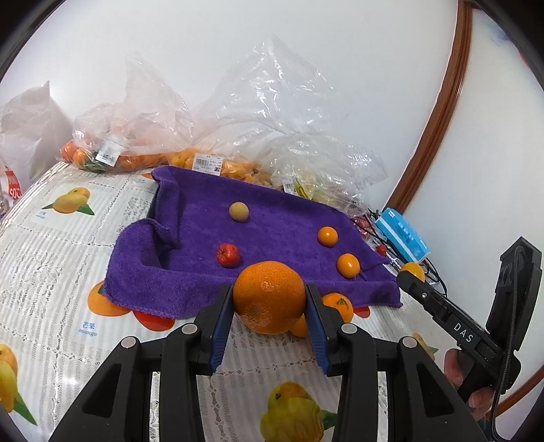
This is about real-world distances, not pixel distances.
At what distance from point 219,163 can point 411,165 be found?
0.670 m

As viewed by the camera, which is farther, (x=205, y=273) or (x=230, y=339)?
(x=205, y=273)

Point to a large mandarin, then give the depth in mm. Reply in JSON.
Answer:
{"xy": [269, 296], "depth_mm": 99}

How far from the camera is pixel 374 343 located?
65mm

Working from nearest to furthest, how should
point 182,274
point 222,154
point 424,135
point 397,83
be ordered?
point 182,274, point 222,154, point 397,83, point 424,135

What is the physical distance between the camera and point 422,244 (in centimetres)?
39.9

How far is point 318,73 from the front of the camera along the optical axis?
289 millimetres

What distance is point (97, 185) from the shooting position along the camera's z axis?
8.86 inches

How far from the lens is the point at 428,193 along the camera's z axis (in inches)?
22.45

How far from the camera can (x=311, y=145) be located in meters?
0.339

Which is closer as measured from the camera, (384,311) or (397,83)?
(384,311)

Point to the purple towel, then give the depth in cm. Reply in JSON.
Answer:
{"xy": [272, 218], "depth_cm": 34.3}

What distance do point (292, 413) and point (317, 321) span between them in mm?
104

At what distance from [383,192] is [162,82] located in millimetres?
737

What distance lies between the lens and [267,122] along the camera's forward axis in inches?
8.68

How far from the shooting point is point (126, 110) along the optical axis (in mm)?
210

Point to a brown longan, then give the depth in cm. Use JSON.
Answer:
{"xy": [239, 211], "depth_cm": 28.2}

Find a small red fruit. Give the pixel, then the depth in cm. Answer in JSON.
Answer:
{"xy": [227, 254], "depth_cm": 20.5}

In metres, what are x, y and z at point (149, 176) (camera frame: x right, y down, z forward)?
(-0.197, -0.098, 0.295)

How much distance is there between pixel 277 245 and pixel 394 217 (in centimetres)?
34.6

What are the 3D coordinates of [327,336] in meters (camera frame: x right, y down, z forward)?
(0.023, 0.039, 0.072)
